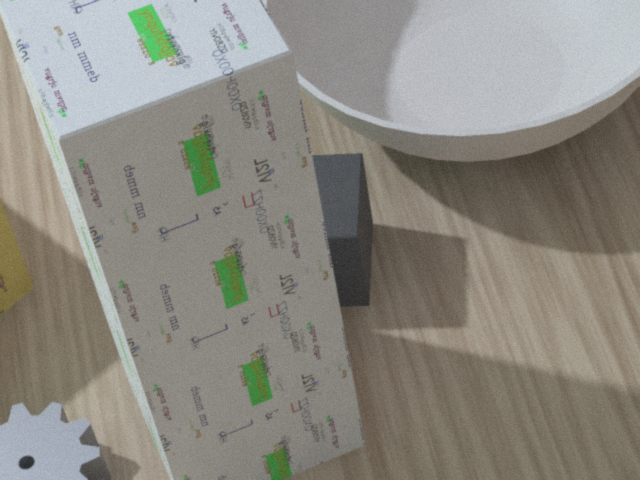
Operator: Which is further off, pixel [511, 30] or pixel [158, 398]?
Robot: pixel [511, 30]
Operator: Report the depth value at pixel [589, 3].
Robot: ~75.9 cm
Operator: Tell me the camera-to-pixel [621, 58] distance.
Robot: ~73.1 cm
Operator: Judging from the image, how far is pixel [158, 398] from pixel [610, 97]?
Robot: ~21.0 cm
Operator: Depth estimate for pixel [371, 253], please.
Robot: ~70.0 cm
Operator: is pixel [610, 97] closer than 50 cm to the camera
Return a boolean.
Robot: false
